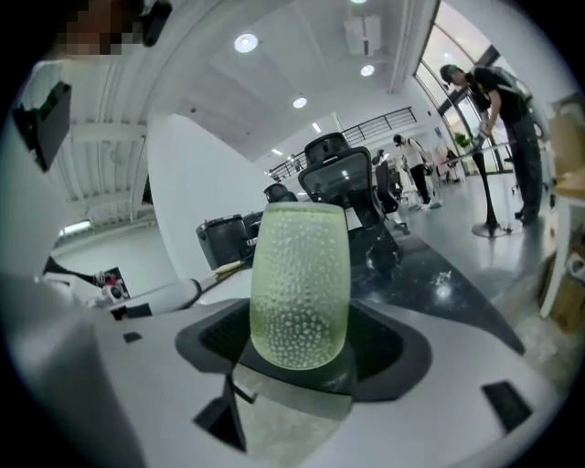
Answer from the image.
Question: How much distance separates the camera from the spot at pixel column 402, row 254? Round it. Reply in plain English.
Answer: Measured from the camera, the spot at pixel column 402, row 254 is 23 centimetres away.

Question: The spot at pixel column 379, row 146 vs the spot at pixel column 394, row 273: how much deeper into the scene is the first? Round it. Reply in plain English.
Answer: With the spot at pixel column 394, row 273 set to zero depth, the spot at pixel column 379, row 146 sits at 414 centimetres.

Question: What distance separates the spot at pixel column 417, row 199 from the camera? Round it. Reply in plain English.
Answer: The spot at pixel column 417, row 199 has a depth from the camera of 269 centimetres.

